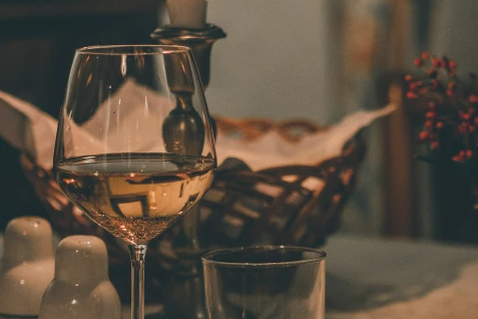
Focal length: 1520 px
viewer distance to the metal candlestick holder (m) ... 1.121
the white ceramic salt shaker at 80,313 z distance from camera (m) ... 1.027
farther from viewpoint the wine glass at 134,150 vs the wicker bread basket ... wicker bread basket
